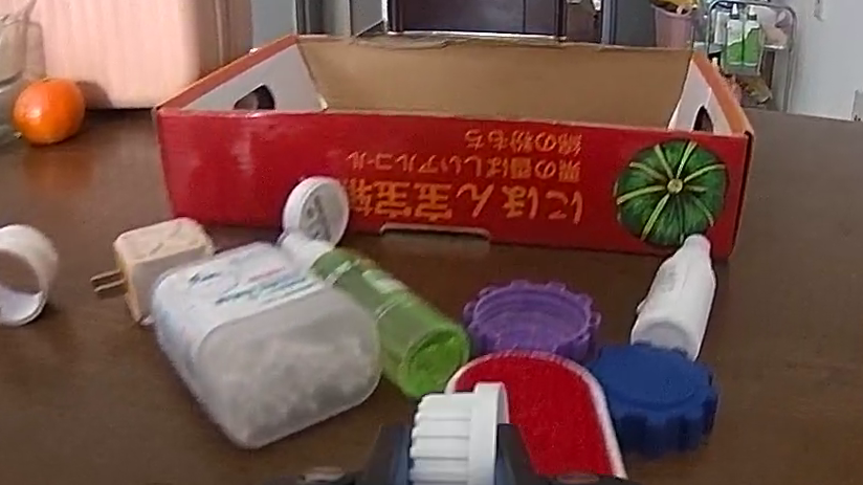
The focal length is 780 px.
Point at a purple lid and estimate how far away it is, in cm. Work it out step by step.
Pixel: (518, 316)
Edges: (463, 316), (599, 324)
Apparent span = √((599 − 463)² + (324 − 316)²) = 136 px
Actual span ≈ 5.5 cm
Depth = focal length × actual span ÷ apparent span = 780 × 5.5 ÷ 136 = 31.5 cm
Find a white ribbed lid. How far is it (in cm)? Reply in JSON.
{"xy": [455, 430], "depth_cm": 12.6}
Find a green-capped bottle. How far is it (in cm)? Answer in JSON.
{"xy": [420, 340], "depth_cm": 29.1}
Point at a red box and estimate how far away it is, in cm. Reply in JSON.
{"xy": [512, 141], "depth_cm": 39.3}
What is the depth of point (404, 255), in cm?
41.5
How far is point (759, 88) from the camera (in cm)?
200.7
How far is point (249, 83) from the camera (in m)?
0.53
